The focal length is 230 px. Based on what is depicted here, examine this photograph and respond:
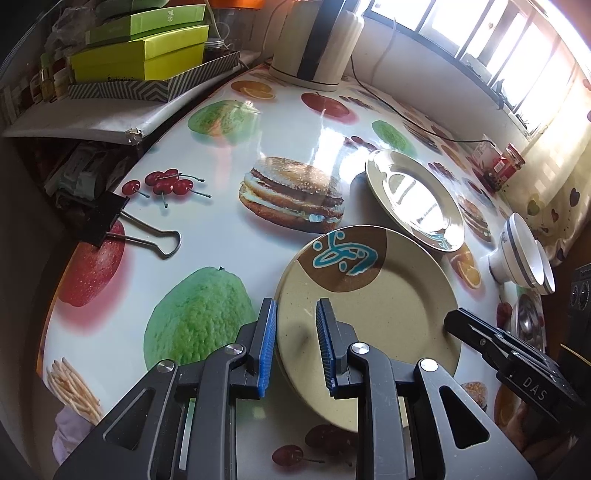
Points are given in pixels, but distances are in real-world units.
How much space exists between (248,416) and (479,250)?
1.112 ft

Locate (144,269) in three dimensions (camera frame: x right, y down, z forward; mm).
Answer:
(-103, 15, 132)

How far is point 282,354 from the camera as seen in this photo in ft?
0.362

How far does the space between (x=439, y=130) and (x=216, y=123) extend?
58.0 cm

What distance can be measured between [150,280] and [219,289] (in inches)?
1.97

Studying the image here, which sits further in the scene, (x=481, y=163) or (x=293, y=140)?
(x=481, y=163)

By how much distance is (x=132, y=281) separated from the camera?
0.126 meters

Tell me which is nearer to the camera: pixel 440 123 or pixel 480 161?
pixel 480 161

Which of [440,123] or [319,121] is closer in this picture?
[319,121]

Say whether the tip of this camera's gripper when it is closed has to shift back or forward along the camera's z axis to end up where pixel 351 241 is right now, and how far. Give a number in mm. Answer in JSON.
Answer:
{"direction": "forward", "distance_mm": 28}

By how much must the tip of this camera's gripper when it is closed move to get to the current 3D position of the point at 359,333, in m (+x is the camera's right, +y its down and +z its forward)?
(0.043, 0.021, 0.006)

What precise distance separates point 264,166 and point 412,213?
0.161 meters

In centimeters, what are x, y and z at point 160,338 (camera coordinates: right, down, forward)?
(-8.3, 5.6, 11.5)

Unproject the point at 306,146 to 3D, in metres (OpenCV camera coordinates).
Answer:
(0.014, -0.114, 0.236)

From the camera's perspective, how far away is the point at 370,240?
162 millimetres

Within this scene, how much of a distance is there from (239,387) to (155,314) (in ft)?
0.295

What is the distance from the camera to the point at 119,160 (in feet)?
1.379

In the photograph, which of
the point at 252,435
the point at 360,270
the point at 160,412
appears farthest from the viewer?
the point at 360,270

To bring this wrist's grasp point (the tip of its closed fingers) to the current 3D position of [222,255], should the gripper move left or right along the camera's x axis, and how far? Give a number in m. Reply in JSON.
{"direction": "left", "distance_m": 0.050}

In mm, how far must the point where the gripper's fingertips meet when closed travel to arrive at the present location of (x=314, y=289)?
18

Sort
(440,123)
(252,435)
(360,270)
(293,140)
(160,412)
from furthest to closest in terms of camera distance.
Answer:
(440,123), (293,140), (360,270), (252,435), (160,412)

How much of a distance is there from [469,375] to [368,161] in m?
0.253

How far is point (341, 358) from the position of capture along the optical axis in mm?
72

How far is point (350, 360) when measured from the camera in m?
0.075

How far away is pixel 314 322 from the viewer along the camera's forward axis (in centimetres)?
13.0

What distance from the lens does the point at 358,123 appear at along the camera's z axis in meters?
0.306

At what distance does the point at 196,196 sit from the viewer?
171 millimetres
